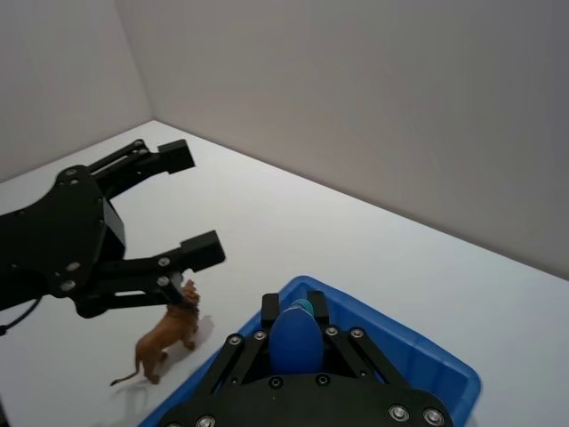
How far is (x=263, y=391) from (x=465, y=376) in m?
0.210

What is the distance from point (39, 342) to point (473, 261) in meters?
0.541

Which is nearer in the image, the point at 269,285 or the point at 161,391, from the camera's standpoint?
the point at 161,391

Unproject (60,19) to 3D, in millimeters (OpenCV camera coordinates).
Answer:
(-441, -386, 688)

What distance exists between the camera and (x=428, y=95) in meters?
0.413

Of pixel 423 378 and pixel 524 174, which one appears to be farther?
pixel 524 174

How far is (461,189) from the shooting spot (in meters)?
0.446

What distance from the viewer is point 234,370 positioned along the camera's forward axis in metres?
0.133

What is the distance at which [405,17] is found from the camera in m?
0.385

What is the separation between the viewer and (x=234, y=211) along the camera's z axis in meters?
0.574

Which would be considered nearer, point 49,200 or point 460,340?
point 49,200

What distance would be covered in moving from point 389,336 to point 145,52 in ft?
2.610

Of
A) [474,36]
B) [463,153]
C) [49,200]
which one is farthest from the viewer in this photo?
[463,153]

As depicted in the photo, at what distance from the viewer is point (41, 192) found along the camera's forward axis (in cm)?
70.1

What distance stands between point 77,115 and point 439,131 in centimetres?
75.5

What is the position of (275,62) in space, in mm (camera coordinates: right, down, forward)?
(-12, -239, 552)

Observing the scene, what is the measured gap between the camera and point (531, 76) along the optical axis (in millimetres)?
333

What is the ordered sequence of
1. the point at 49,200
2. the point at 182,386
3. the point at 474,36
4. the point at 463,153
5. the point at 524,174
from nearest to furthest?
the point at 49,200 → the point at 182,386 → the point at 474,36 → the point at 524,174 → the point at 463,153

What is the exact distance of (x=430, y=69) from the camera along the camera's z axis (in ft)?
1.299

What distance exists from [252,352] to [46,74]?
817 mm

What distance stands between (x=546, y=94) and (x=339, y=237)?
0.923 ft

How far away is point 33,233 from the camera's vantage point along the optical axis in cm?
17.7

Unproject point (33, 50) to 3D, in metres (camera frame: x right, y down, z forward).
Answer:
(-0.489, -0.321, 0.681)
